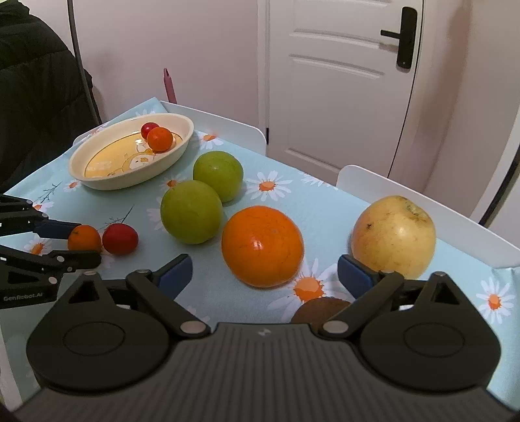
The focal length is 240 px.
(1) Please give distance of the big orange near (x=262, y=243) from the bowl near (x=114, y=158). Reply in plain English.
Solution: Just about 0.296 metres.
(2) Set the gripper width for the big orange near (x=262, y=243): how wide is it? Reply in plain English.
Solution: Probably around 0.059 metres.
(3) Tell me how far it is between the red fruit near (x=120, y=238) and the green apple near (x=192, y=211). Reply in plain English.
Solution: They're about 0.076 metres apart.
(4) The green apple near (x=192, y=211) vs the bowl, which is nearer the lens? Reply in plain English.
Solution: The green apple is closest.
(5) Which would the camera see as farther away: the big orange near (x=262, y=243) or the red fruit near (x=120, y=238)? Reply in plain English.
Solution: The red fruit, by depth.
